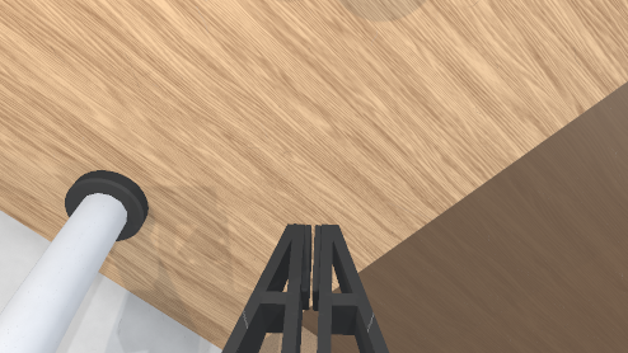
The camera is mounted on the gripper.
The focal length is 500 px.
What is the distance between the camera and the point at column 324, row 15? -> It's roughly 47.4 cm from the lens.
The point at column 193, row 79 within 20 cm of the fingers' ends? Answer yes or no. -> no
Along the viewing direction, how far away is the point at column 543, row 37? -> 48.1 cm or so.
If the gripper were to line up with the point at column 543, row 37, would it shift left or right? -> From what I can see, right.
